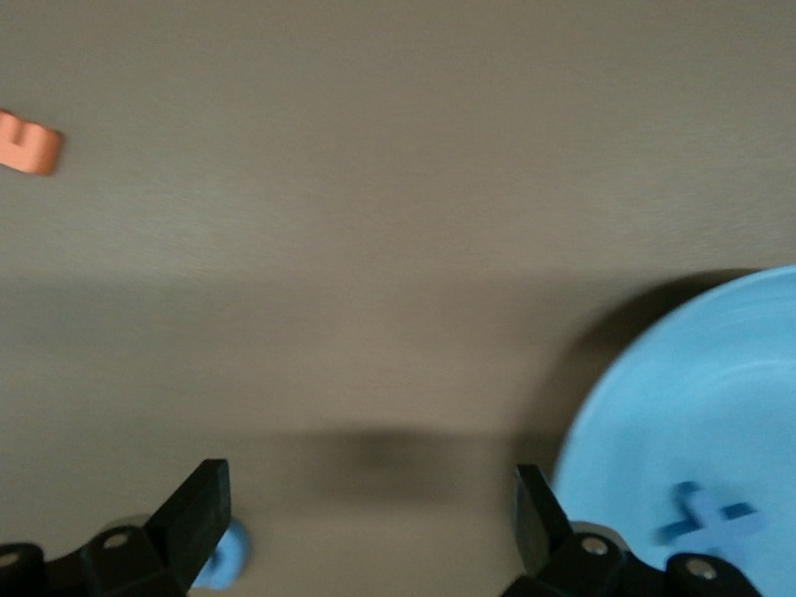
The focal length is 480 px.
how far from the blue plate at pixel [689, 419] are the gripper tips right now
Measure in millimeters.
roughly 132 millimeters
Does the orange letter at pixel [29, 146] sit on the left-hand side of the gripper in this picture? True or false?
true
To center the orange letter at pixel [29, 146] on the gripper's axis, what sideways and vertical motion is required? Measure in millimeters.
Move 142 millimeters to the left and 123 millimeters up.
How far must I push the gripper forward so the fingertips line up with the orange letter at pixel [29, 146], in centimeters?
4 centimeters ahead.
